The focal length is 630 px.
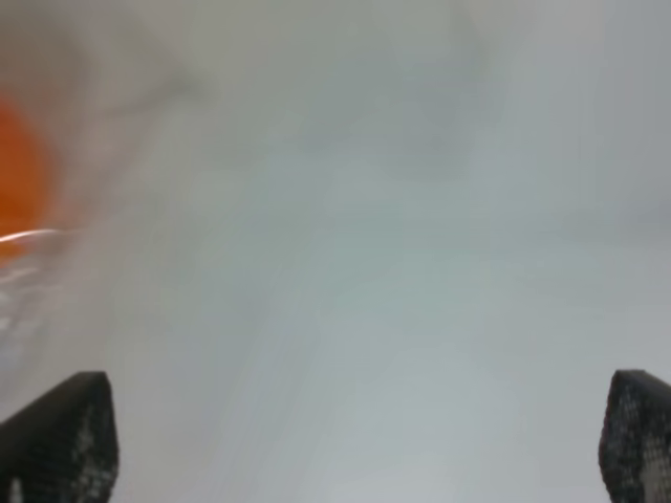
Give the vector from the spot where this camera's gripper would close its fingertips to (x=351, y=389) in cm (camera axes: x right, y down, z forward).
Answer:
(0.3, 2.3, 13.3)

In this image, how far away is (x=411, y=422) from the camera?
0.821ft

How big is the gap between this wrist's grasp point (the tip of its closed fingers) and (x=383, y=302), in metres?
0.125

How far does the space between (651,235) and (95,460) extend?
0.625 ft

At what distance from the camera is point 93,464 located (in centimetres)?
11.1

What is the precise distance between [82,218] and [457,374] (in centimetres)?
16.4

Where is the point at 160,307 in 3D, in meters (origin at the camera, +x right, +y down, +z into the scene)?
(-0.072, 0.022, 0.264)

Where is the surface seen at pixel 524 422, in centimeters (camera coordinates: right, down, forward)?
(7.2, 6.3, 24.1)

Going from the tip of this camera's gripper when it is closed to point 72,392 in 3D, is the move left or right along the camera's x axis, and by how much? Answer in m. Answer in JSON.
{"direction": "left", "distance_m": 0.048}

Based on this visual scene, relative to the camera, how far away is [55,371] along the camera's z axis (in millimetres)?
281

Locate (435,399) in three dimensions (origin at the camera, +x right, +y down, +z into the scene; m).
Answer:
(0.040, 0.056, 0.246)

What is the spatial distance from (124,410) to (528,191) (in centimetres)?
19.2

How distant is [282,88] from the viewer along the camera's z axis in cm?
23.3

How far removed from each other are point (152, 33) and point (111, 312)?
0.115 metres

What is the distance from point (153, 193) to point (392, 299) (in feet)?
0.341

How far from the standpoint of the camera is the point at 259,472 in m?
0.268

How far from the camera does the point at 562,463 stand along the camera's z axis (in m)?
0.241

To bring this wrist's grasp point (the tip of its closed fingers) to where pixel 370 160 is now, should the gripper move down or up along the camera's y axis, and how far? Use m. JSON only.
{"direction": "up", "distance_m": 0.066}

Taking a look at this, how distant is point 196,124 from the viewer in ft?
0.800

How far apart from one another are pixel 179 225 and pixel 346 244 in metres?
0.068

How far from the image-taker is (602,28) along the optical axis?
0.208 meters

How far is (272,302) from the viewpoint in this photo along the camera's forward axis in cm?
25.2
